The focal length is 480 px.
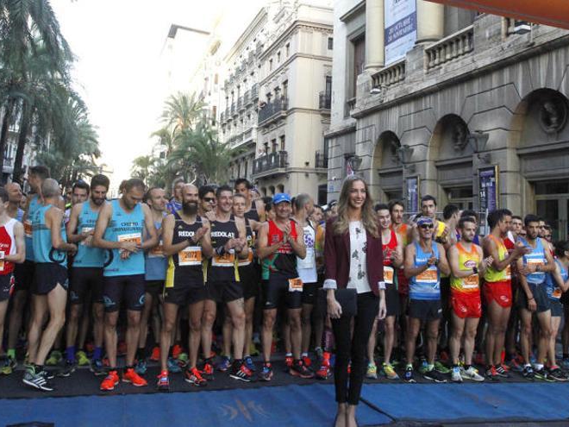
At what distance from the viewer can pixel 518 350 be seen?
7.38 m

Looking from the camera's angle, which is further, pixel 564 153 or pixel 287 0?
pixel 287 0

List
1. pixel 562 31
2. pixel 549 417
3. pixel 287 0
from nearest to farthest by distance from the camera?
pixel 549 417 → pixel 562 31 → pixel 287 0

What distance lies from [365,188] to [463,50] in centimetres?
1227

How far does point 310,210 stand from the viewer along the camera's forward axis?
669 cm

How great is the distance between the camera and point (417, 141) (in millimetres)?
16769

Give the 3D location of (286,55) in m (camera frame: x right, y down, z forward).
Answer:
(0.18, -12.50, 37.85)

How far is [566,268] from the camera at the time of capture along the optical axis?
6.84 meters

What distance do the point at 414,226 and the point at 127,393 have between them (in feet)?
13.6

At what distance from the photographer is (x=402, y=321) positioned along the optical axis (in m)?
6.83

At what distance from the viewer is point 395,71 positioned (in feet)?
60.2

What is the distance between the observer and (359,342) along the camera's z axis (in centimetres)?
434

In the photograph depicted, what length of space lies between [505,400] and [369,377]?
1.58 meters

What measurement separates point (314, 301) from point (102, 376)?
273 cm

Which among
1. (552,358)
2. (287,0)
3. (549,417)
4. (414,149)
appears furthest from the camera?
(287,0)

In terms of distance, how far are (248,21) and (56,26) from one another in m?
36.8

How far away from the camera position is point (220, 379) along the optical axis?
18.7ft

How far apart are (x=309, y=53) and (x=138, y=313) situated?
3310 cm

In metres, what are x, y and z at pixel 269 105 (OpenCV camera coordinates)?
(-1.25, -8.99, 39.84)

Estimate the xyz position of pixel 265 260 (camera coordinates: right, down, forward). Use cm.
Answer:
(-25, 61, 627)

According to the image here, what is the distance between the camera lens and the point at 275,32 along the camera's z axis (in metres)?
39.8

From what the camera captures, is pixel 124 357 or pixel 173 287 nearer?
pixel 173 287
